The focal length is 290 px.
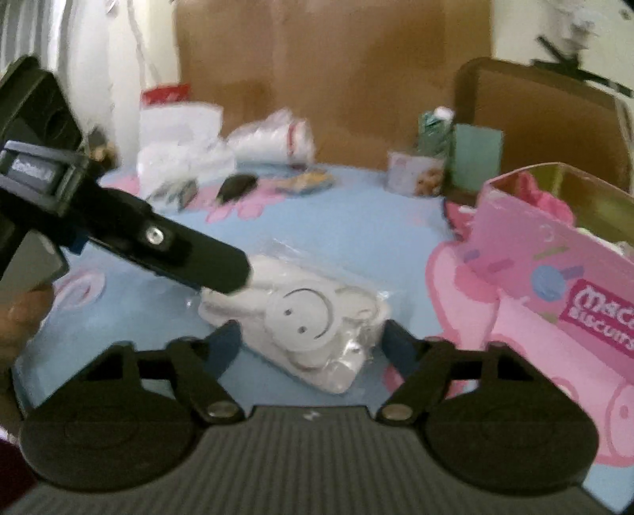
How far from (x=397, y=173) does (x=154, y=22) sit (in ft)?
2.873

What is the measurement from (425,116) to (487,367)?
0.440 meters

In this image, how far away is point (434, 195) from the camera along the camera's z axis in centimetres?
37.4

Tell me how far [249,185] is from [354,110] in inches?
11.10

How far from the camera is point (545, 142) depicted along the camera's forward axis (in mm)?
340

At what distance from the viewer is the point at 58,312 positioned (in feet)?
0.599

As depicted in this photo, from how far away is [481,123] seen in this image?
0.395 m

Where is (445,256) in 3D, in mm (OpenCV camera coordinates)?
(113, 3, 225)

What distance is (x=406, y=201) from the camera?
1.155 ft

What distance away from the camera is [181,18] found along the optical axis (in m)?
0.574

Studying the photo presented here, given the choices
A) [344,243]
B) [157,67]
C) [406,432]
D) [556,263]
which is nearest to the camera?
[406,432]

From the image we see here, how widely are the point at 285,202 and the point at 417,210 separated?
15.6 centimetres

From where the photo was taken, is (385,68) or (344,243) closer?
(344,243)

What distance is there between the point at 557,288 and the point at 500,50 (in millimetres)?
436

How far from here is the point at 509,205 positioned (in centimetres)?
16.9

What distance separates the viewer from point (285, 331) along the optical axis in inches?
5.54

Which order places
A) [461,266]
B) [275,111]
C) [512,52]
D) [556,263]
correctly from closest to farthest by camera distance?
[556,263] → [461,266] → [512,52] → [275,111]

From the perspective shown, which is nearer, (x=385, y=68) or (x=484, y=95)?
(x=484, y=95)

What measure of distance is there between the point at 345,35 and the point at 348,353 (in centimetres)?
55.4

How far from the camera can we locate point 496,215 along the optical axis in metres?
0.181

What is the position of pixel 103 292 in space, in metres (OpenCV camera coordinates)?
(-0.175, 0.033, 0.206)

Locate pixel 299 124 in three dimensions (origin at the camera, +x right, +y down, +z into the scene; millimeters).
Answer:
(-16, -227, 484)

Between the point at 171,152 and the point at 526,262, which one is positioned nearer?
the point at 526,262
